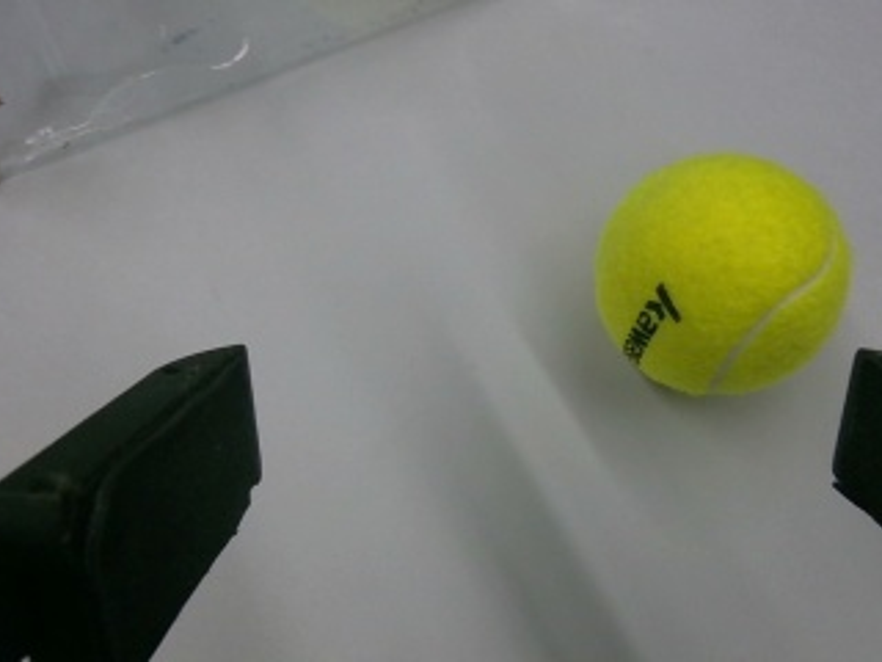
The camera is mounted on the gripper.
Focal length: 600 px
the ball width	6.0 centimeters
